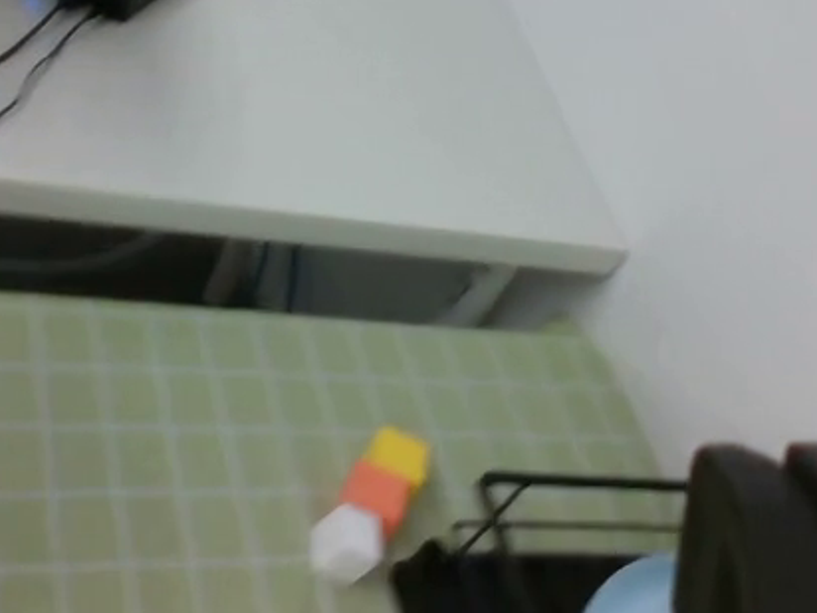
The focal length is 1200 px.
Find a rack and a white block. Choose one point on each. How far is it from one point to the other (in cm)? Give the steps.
Rack: at (482, 596), depth ≈ 70.8 cm
White block: at (346, 536), depth ≈ 70.7 cm
Difference across the image ≈ 8.7 cm
Depth difference = 70.8 - 70.7 = 0.1 cm
Straight-line distance = sqrt(difference across the image^2 + depth difference^2) = sqrt(8.7^2 + 0.1^2) = 8.7 cm
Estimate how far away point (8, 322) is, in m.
0.775
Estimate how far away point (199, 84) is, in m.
0.952
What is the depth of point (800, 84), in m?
0.845
